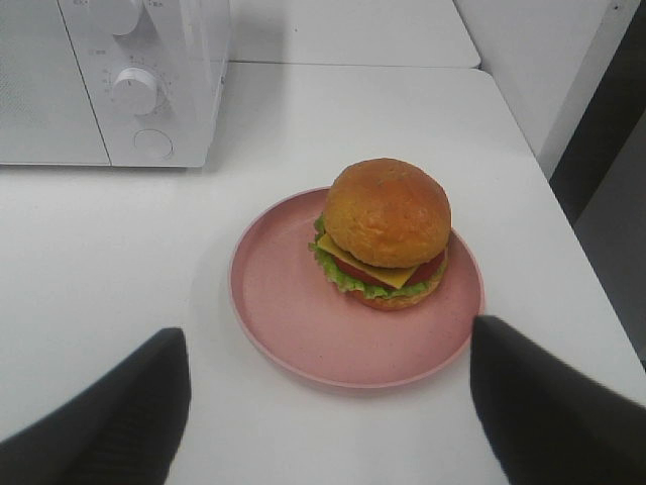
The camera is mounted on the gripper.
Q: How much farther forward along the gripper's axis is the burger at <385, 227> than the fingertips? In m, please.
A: roughly 0.224m
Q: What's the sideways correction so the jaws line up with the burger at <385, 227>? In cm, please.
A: right: 4.8cm
